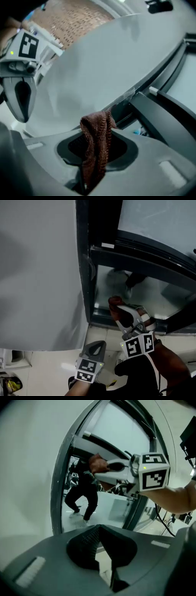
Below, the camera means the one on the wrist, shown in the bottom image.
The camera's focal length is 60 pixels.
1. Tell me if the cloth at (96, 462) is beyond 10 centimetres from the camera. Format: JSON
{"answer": true}
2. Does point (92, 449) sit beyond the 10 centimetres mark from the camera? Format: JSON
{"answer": true}
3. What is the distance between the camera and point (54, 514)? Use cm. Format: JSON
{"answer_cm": 25.0}
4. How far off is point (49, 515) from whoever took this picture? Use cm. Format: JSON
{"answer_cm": 22.9}
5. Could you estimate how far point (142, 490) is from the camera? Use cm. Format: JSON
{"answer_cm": 11.7}
